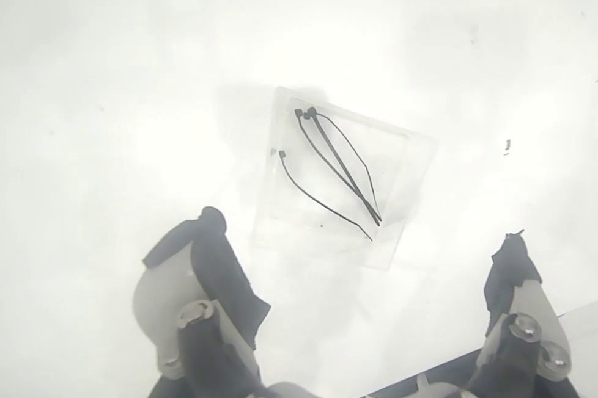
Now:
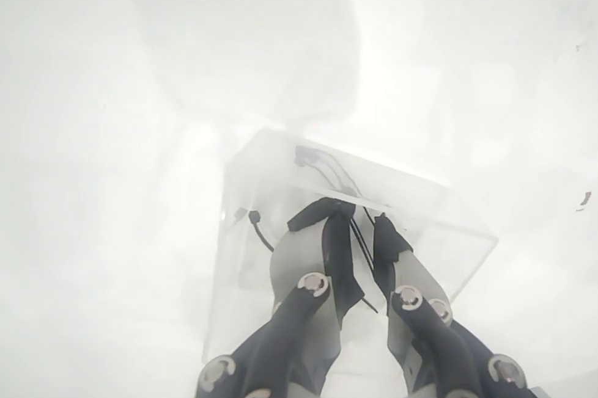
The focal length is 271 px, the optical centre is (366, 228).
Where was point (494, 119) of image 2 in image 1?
[430, 89]
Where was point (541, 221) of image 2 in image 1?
[480, 164]
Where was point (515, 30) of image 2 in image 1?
[431, 34]
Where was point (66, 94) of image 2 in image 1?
[171, 84]
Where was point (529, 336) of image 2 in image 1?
hidden
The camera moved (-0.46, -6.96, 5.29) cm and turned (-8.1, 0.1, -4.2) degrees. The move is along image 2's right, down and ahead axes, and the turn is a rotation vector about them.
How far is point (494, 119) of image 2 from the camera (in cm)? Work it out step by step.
Same point in image 1: (430, 89)
Lens distortion: small
Corrected for the turn = (430, 89) rotated by (8.1, -0.1, 4.2) degrees = (447, 42)
Disparity in y = 42 - 119 = -77 px
Pixels from centre = 42 - 228 = -186 px
Depth = (focal length · move down - pixels from centre · move ahead) / disparity = (271 · (-6.96) - (-186) · 5.29) / (-77) = (-1886.16 - (-983.94)) / (-77) = -902.22 / (-77) = 11.7 cm
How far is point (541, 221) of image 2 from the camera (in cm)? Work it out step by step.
Same point in image 1: (480, 164)
Lens distortion: small
Corrected for the turn = (480, 164) rotated by (8.1, -0.1, 4.2) degrees = (490, 131)
Disparity in y = 131 - 221 = -90 px
Pixels from centre = 131 - 228 = -97 px
Depth = (focal length · move down - pixels from centre · move ahead) / disparity = (271 · (-6.96) - (-97) · 5.29) / (-90) = (-1886.16 - (-513.13)) / (-90) = -1373.03 / (-90) = 15.3 cm
